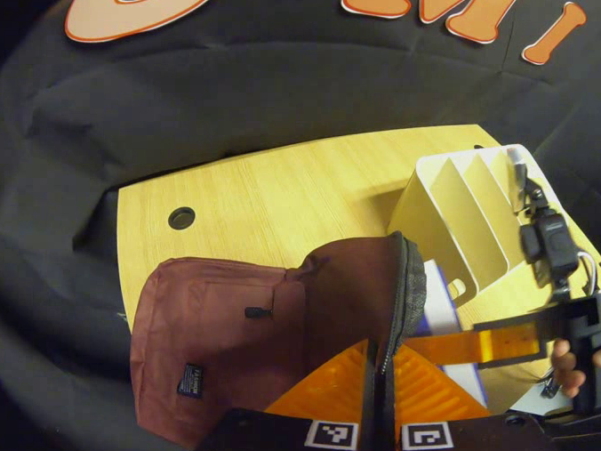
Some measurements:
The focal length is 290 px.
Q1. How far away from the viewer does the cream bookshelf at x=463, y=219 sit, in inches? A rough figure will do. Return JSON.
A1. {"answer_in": 17}

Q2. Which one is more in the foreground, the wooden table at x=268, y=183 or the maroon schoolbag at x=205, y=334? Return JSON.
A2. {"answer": "maroon schoolbag"}

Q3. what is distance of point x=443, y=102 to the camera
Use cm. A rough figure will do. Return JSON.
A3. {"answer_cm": 64}

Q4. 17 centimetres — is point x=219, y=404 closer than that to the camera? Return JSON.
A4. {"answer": false}

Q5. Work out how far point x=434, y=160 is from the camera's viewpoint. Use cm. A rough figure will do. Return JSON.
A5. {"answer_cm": 43}

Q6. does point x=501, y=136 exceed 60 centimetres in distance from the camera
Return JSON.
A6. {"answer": true}

